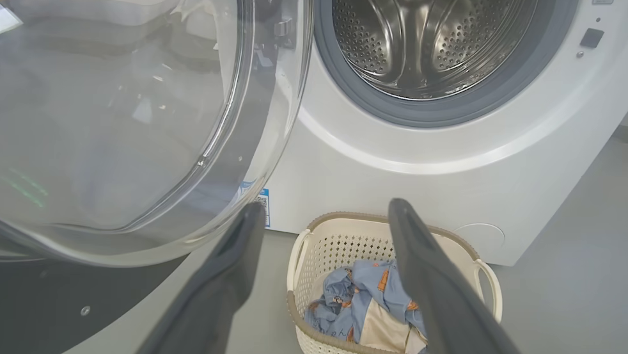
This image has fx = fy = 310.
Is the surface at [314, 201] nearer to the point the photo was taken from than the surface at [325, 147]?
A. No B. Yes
A.

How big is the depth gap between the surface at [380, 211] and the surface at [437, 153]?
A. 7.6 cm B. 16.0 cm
A.

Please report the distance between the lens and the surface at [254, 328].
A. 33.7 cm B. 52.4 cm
B.

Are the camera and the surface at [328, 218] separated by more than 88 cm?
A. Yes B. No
B.

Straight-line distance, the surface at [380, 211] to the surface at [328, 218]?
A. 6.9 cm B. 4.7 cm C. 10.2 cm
C.

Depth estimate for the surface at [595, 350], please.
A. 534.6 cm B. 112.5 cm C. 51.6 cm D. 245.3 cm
C.

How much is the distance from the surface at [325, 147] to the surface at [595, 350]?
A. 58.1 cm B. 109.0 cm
A.

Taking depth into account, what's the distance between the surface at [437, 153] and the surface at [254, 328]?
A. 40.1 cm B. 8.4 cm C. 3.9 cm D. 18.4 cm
A.

